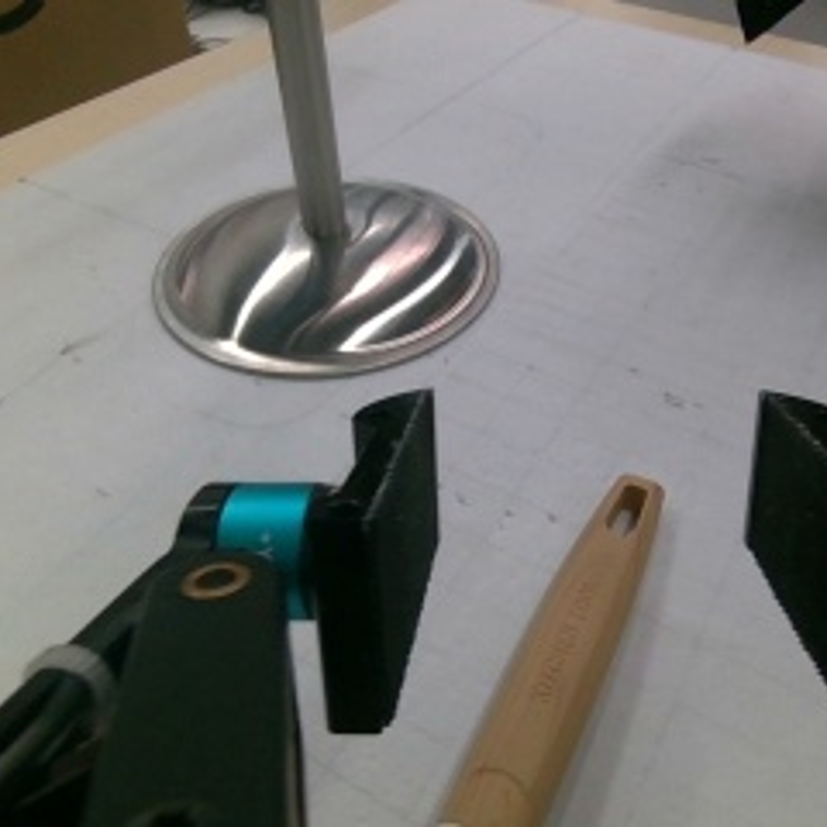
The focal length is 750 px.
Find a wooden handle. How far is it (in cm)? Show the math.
Pixel: (553, 663)
Edge pixels: (520, 639), (604, 679)
Size in the image = √((604 - 520)² + (679 - 639)²) = 93 px
True size ≈ 2.3 cm
Distance = focal length × true size / size in the image = 750 × 2.3 / 93 = 18.5 cm
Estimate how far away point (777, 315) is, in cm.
32.6
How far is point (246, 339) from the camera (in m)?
0.29
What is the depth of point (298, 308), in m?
0.30
